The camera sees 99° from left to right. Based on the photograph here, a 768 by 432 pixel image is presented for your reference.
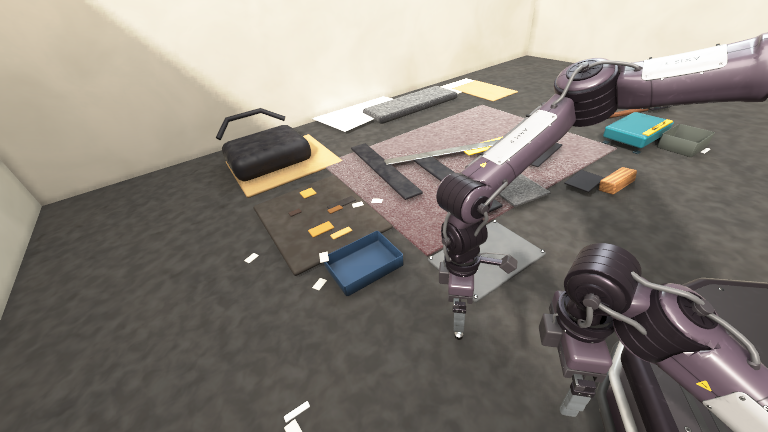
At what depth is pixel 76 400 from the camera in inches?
33.00

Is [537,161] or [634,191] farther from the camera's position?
[537,161]

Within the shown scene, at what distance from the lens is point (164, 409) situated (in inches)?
31.53

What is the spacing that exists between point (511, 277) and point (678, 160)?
3.577ft

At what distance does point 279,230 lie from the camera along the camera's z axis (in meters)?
1.284

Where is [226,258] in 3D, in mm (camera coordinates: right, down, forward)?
(-575, 155, 1211)

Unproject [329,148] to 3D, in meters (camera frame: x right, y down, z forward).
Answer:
(-0.306, -0.379, 1.860)

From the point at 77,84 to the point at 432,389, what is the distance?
1.944 metres

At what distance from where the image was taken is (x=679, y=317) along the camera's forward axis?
33.4 centimetres

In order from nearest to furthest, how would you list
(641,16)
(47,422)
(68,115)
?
(47,422), (68,115), (641,16)

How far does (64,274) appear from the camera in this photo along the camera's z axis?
4.005 ft

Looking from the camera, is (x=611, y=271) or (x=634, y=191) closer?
(x=611, y=271)

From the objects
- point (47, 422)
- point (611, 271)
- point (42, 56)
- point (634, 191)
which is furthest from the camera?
point (42, 56)

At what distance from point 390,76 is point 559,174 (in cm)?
143.0

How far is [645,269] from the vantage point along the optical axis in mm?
1002

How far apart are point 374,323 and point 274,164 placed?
103.2cm

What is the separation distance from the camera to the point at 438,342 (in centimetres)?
87.5

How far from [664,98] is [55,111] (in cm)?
217.9

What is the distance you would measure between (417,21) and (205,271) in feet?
6.812

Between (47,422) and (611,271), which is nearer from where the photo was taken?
(611,271)

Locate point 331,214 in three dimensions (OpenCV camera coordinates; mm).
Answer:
(-212, -6, 1336)

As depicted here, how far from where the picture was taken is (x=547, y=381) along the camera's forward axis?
0.773 meters

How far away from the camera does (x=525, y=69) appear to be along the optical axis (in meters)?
2.697
